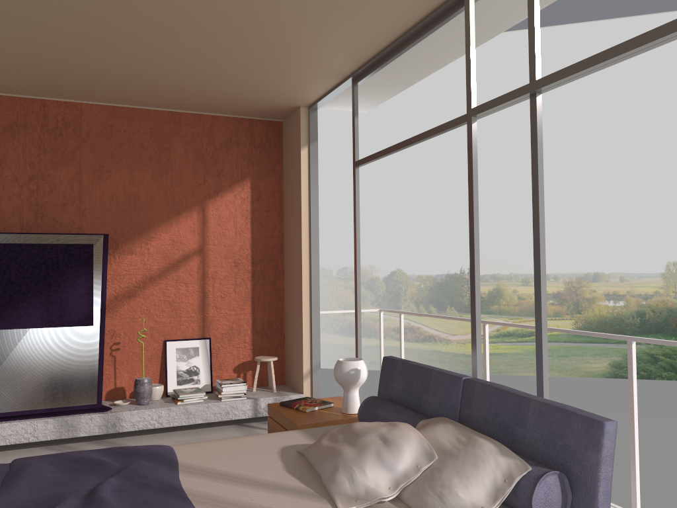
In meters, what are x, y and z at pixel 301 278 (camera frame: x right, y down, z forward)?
(-0.38, 0.24, 5.89)

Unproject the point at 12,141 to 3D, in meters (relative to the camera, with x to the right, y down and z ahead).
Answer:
(-3.01, -1.03, 5.41)

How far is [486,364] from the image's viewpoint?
4546 millimetres

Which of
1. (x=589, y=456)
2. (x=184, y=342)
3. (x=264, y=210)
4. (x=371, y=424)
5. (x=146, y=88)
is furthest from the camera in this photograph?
(x=264, y=210)

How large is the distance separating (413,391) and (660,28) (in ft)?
6.72

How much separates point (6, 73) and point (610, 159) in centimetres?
2017

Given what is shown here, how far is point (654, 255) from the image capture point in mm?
20210

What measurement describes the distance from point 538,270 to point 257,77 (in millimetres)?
3126

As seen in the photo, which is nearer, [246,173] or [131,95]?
[131,95]

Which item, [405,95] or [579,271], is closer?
[579,271]

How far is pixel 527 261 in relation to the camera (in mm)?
21386

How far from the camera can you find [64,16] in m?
3.81

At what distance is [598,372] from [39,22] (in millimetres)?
20867

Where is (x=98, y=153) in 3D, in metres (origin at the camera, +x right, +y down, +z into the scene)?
(-2.33, -0.97, 5.70)

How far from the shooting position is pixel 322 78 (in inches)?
200

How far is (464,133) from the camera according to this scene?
22.2 metres

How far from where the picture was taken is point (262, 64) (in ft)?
15.5

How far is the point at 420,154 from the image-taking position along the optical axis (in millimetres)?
22603

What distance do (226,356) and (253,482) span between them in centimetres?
367

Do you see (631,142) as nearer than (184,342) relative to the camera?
No

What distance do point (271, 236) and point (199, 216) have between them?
787mm

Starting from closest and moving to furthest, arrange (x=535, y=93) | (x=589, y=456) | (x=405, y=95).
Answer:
(x=589, y=456), (x=535, y=93), (x=405, y=95)

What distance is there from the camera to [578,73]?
106 inches
